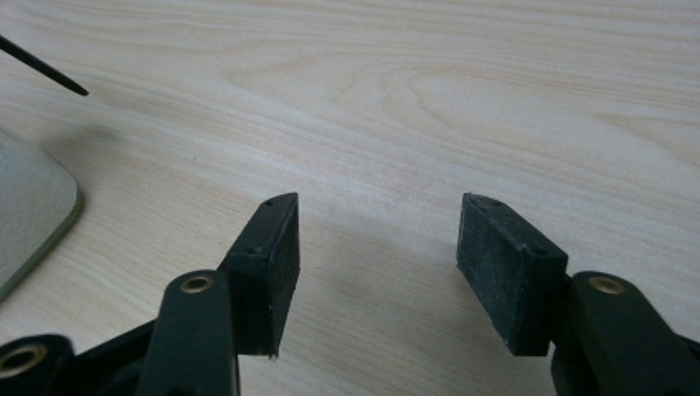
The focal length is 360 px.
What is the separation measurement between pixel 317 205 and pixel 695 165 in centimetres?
12.3

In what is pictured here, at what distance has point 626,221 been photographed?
10.9 cm

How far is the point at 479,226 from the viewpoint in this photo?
85mm

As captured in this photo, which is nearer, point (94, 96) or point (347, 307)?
point (347, 307)

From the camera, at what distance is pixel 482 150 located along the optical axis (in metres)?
0.129

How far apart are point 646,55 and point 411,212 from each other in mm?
107

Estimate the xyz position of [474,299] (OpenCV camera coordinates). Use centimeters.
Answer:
(3.8, 3.1, 10.8)

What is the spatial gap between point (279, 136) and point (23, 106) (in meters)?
0.155

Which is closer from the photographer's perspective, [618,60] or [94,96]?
[618,60]

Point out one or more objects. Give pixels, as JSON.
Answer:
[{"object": "thin black wire clasp", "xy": [45, 70]}]

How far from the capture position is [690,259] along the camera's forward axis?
0.102 metres

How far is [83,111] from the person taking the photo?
0.181m

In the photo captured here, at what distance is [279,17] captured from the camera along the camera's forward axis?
18.4 cm

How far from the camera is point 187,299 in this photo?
0.063 meters

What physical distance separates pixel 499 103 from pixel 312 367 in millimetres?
114

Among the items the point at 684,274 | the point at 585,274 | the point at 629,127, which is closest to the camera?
the point at 585,274

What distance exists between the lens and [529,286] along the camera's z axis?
0.069 metres

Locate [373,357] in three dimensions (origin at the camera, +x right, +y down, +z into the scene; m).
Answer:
(0.007, 0.047, 0.106)
